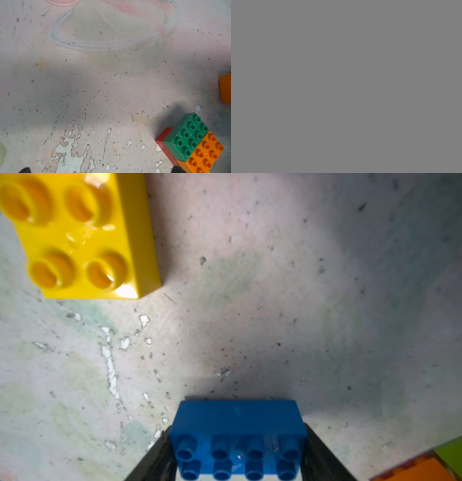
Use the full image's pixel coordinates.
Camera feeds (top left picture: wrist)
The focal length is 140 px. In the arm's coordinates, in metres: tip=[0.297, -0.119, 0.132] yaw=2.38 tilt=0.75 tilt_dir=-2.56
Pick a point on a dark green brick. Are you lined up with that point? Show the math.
Dark green brick: at (186, 136)
Where the gripper would land if it went straight down: (84, 146)
Gap right in the image ≈ 0.141 m
Gap up in the image ≈ 0.013 m
Image right, in the arm's axes = (cos(yaw), sin(yaw)) = (cos(2.38), sin(2.38)) = (-0.724, 0.690)
Image up, in the arm's axes = (-sin(yaw), cos(yaw)) = (-0.690, -0.724)
Move = gap right × image right + gap up × image up = 0.141 × (-0.724, 0.690) + 0.013 × (-0.690, -0.724) = (-0.111, 0.088) m
New position = tip + move = (0.297, -0.119) + (-0.111, 0.088) = (0.186, -0.031) m
Distance to move = √((-0.111)² + 0.088²) = 0.142 m
Lined up (within 0.02 m)? 0.142 ≥ 0.02, so no
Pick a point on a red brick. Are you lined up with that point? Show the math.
Red brick: at (163, 143)
Where the gripper would land if it went straight down: (84, 146)
Gap right in the image ≈ 0.118 m
Gap up in the image ≈ 0.004 m
Image right, in the arm's axes = (cos(yaw), sin(yaw)) = (cos(2.38), sin(2.38)) = (-0.724, 0.690)
Image up, in the arm's axes = (-sin(yaw), cos(yaw)) = (-0.690, -0.724)
Move = gap right × image right + gap up × image up = 0.118 × (-0.724, 0.690) + 0.004 × (-0.690, -0.724) = (-0.088, 0.079) m
New position = tip + move = (0.297, -0.119) + (-0.088, 0.079) = (0.209, -0.040) m
Distance to move = √((-0.088)² + 0.079²) = 0.118 m
Lined up (within 0.02 m)? 0.118 ≥ 0.02, so no
